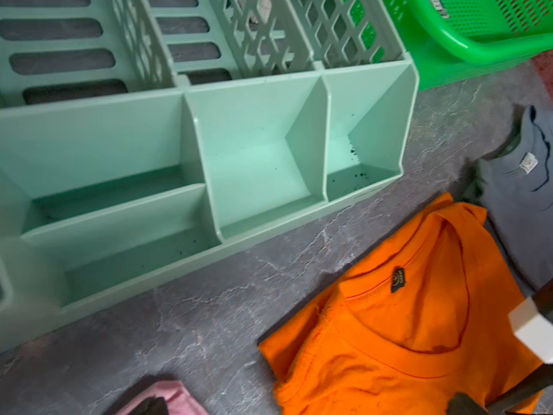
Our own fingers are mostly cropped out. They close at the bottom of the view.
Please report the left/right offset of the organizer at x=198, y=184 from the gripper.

Left: 6 cm.

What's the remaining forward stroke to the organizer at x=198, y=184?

Approximately 9 cm.

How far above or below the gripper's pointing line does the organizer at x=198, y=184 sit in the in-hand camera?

Up: 5 cm.

